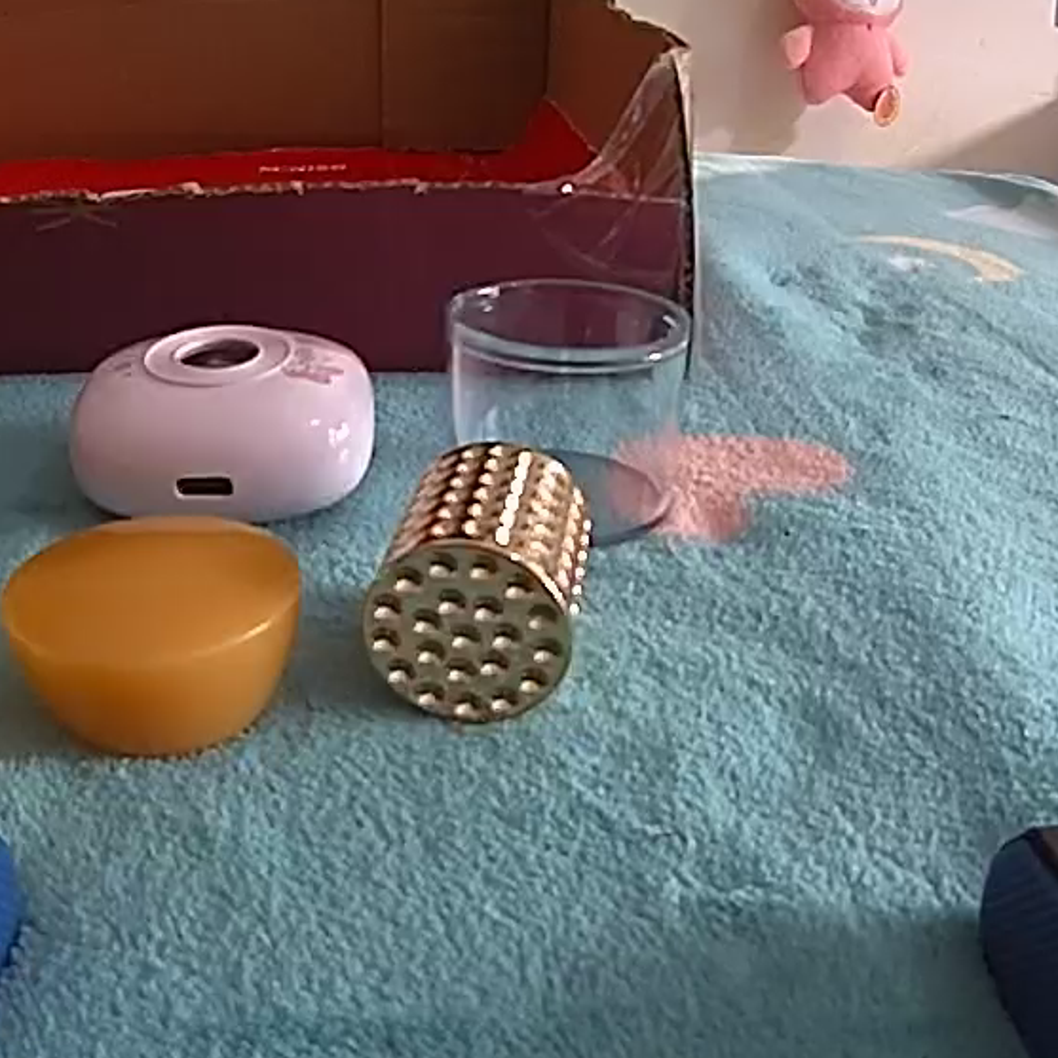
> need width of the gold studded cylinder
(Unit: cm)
About 2.4 cm.
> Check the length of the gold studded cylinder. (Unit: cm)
About 3.6 cm.
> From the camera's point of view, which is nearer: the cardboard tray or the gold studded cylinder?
The gold studded cylinder.
